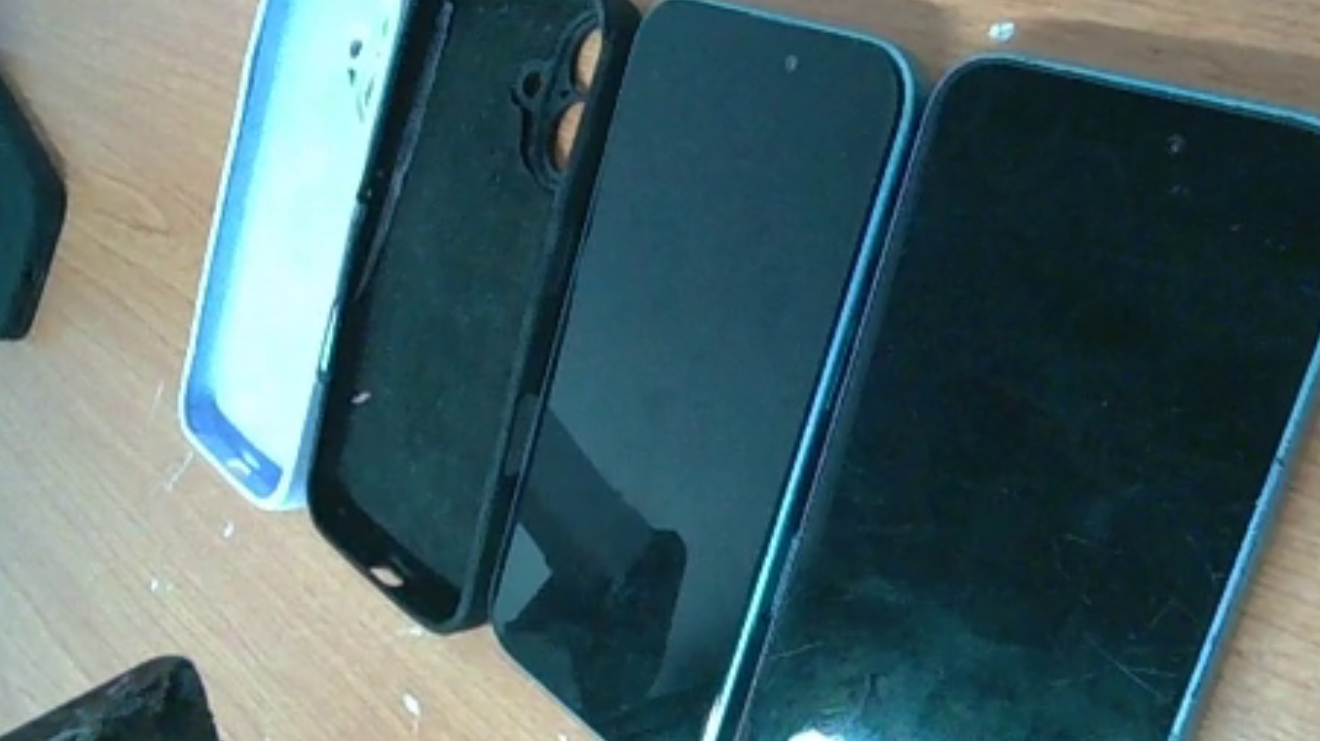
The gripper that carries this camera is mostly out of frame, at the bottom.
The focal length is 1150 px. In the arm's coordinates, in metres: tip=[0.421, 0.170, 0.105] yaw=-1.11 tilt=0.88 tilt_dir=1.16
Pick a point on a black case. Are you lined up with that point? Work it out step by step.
Black case: pixel (468, 220)
Where the gripper would land if lowered straight down: (1145, 616)
Offset right in the picture ≈ -0.158 m
Offset up in the picture ≈ 0.082 m
Picture right, in the arm's axes = (cos(yaw), sin(yaw)) = (cos(-1.11), sin(-1.11)) = (0.445, -0.896)
Picture up, in the arm's axes = (-sin(yaw), cos(yaw)) = (0.896, 0.445)
Move = offset right × picture right + offset up × picture up = -0.158 × (0.445, -0.896) + 0.082 × (0.896, 0.445) = (0.003, 0.178) m
New position = tip + move = (0.421, 0.170) + (0.003, 0.178) = (0.424, 0.348) m
Length of the move = √(0.003² + 0.178²) = 0.178 m
Lined up (within 0.02 m)? 0.178 ≥ 0.02, so no
